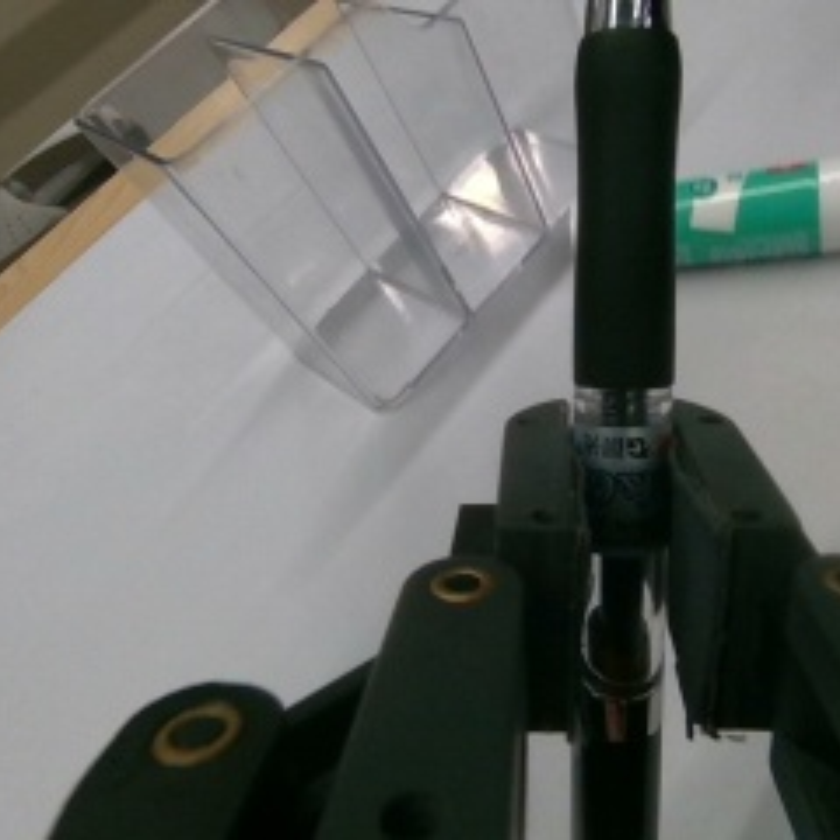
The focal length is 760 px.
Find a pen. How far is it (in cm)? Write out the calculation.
Location: (628, 78)
Endpoints: (575, 419), (670, 420)
Size in pixels = √((670 - 575)² + (420 - 419)²) = 95 px
Actual size ≈ 1.1 cm
Depth = focal length × actual size / size in pixels = 760 × 1.1 / 95 = 8.8 cm
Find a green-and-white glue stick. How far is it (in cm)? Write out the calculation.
Location: (827, 204)
Endpoints: (792, 166), (803, 253)
Size in pixels = √((803 - 792)² + (253 - 166)²) = 88 px
Actual size ≈ 2.4 cm
Depth = focal length × actual size / size in pixels = 760 × 2.4 / 88 = 20.7 cm
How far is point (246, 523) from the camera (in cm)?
23.8
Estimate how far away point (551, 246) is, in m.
0.263
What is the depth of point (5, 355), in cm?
33.5
